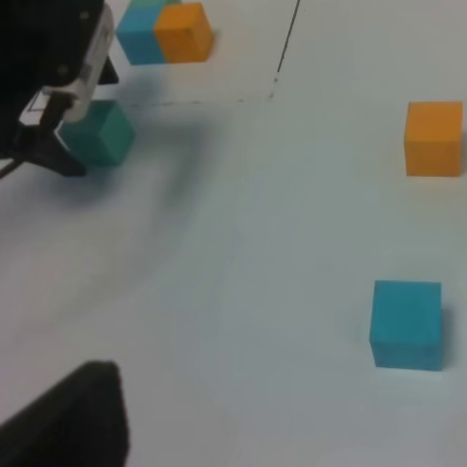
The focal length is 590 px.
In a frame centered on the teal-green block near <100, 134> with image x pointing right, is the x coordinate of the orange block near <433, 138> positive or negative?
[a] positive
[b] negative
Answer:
[a]
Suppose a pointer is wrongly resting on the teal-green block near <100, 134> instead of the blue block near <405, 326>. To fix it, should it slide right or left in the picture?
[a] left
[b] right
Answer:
[b]
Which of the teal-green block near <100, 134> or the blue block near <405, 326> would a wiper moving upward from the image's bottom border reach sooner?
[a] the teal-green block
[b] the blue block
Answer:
[b]
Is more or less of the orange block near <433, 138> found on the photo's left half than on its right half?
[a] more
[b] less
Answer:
[b]
